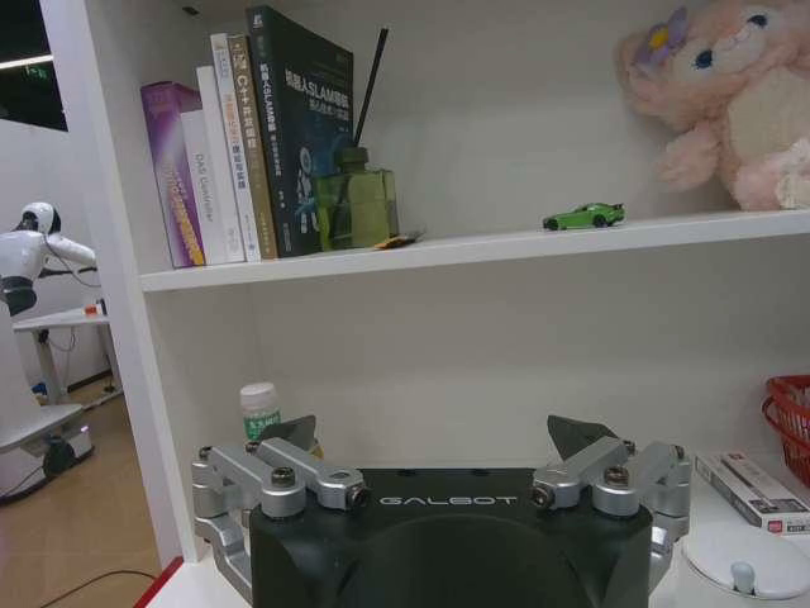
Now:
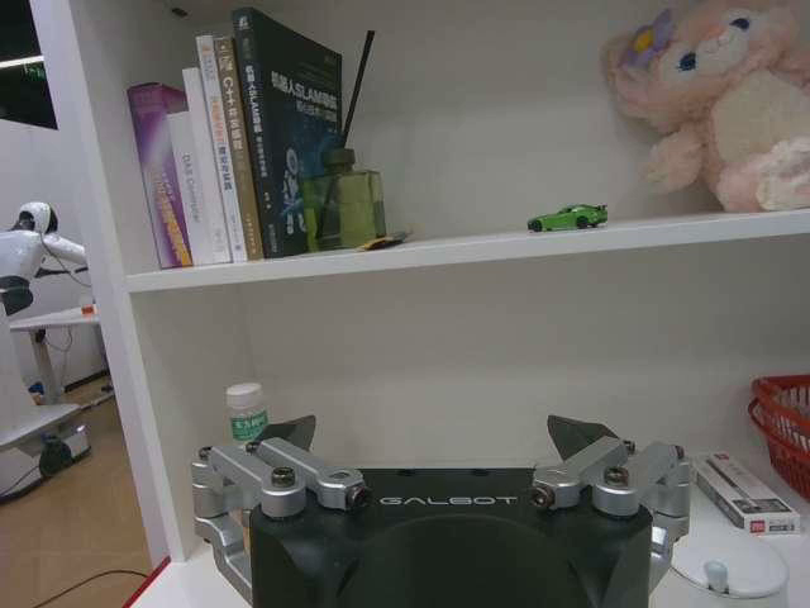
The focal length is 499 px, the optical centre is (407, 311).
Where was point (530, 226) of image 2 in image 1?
[546, 224]
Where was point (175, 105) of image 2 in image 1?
[188, 104]
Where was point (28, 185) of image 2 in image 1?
[28, 185]
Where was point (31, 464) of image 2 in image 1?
[34, 464]
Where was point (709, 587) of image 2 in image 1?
[734, 588]
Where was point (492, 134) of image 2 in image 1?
[505, 133]
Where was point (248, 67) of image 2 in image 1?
[263, 66]
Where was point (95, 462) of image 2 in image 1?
[99, 462]
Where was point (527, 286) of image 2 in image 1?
[539, 286]
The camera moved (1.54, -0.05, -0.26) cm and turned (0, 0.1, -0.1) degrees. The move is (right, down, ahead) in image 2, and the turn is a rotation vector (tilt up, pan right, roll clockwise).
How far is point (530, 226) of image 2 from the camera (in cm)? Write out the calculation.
In image 1: (546, 224)
Lens distortion: small
Corrected for the turn = (546, 224) rotated by (0, -0.1, 0.1) degrees = (545, 224)
Disparity in x = 545 - 530 = 15 px
Pixels from centre = 545 - 407 = 138 px
Depth = (focal length * move right - pixels from centre * move ahead) / disparity = (499 * 1.54 - 138 * (-0.26)) / 15 = (768.46 - (-35.88)) / 15 = 804.34 / 15 = 53.6 cm
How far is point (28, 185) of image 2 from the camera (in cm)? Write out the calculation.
In image 1: (28, 185)
Lens distortion: small
Corrected for the turn = (28, 185) rotated by (0, -0.1, 0.1) degrees = (27, 184)
Disparity in x = 27 - 28 = -1 px, too small to triangulate
Depth ≈ 380.2 cm
